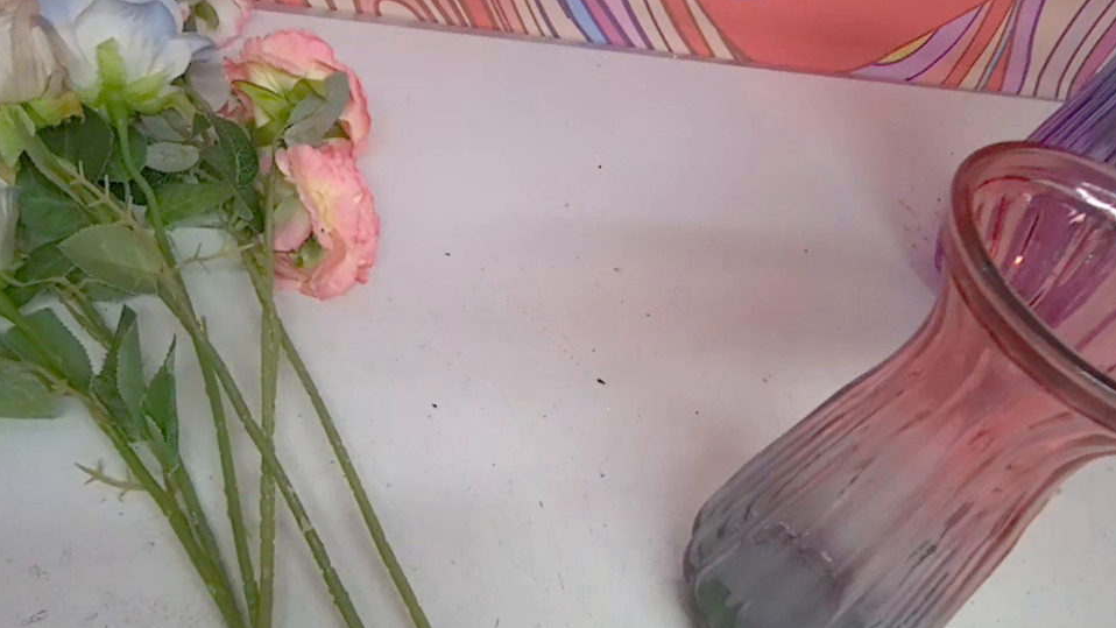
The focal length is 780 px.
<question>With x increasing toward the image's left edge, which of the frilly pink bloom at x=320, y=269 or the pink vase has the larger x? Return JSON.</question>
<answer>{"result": "the frilly pink bloom"}</answer>
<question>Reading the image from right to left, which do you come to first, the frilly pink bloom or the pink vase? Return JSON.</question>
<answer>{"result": "the pink vase"}</answer>
